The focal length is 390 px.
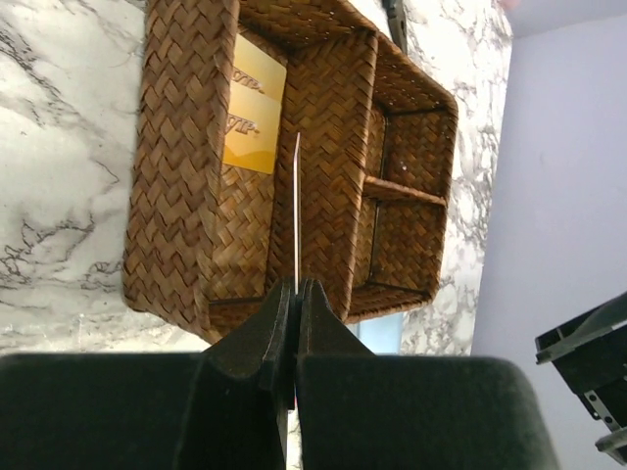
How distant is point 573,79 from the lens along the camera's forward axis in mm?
711

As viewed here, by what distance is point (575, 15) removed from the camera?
69.7 cm

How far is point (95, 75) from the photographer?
191mm

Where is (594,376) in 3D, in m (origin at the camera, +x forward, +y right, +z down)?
(0.348, 0.255, 0.125)

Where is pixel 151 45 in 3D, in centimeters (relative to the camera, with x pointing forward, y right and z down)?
(20.0, -8.7, -10.2)

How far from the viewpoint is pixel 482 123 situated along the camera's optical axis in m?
0.655

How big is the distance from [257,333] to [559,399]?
0.774 metres

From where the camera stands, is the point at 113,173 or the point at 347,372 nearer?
the point at 347,372

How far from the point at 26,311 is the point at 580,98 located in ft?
2.837

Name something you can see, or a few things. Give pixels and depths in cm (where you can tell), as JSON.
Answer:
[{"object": "held card", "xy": [296, 196]}, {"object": "tray", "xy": [177, 196], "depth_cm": 17.8}]

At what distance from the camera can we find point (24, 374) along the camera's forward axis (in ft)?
0.108

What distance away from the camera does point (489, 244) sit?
30.23 inches

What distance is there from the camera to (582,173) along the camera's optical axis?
2.251ft

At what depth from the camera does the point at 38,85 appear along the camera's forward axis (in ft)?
0.570

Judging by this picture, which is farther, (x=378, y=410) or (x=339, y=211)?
(x=339, y=211)

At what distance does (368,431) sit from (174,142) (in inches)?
7.02

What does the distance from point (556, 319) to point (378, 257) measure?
1.571ft
